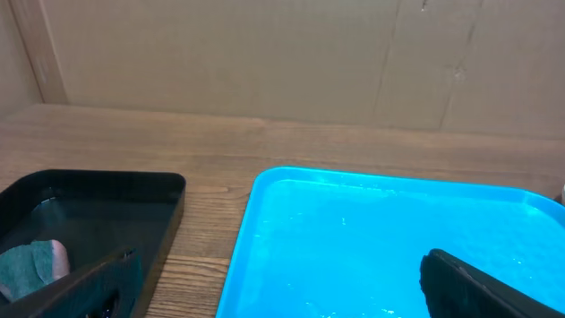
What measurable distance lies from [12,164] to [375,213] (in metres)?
0.53

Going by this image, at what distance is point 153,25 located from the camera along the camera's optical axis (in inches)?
21.94

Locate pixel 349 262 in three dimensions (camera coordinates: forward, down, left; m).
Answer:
(0.303, 0.108, -0.070)

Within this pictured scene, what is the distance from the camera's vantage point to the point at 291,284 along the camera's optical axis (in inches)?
10.87

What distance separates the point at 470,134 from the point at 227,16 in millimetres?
550

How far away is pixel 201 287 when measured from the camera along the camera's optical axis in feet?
0.89

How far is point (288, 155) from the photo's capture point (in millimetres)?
495

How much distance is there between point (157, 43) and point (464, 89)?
2.030 feet

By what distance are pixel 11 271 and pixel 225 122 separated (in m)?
0.41

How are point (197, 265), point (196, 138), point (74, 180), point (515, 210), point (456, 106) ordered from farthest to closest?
point (456, 106)
point (196, 138)
point (515, 210)
point (74, 180)
point (197, 265)

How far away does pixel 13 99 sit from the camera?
0.59m

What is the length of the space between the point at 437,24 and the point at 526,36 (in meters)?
0.16

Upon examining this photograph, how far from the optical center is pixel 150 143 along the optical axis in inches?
19.82

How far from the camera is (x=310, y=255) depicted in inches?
12.11

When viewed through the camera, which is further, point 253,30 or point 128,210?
point 253,30

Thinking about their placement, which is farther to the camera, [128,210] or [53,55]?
[53,55]

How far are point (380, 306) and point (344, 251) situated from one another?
67 millimetres

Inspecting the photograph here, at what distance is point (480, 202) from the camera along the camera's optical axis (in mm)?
401

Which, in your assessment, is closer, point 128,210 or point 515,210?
point 128,210

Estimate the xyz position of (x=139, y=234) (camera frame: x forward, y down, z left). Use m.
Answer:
(0.317, 0.083, 0.157)

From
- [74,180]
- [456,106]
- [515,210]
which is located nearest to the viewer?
[74,180]

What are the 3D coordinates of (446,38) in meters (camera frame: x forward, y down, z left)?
(0.537, -0.223, -0.305)

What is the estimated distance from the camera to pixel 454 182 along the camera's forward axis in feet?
1.48
